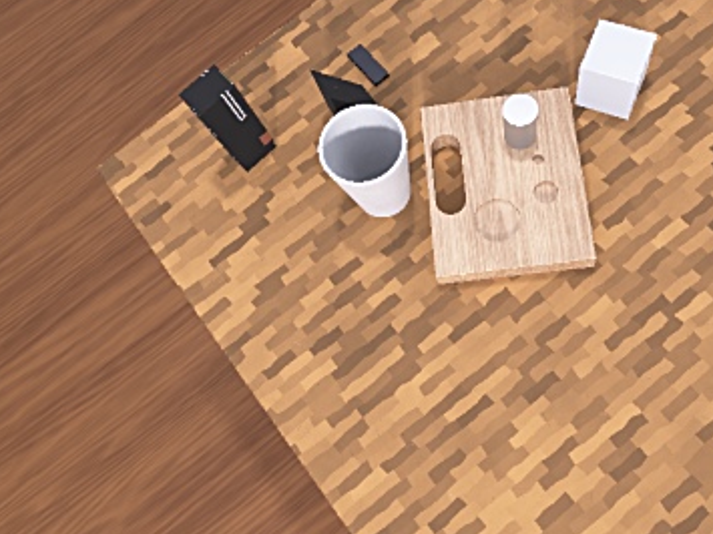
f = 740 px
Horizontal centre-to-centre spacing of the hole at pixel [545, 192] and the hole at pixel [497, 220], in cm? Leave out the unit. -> 5
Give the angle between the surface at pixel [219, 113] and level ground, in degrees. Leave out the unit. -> 89
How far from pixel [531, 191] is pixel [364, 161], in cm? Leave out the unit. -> 17
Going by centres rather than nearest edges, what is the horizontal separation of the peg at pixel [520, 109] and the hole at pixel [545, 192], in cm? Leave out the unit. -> 6
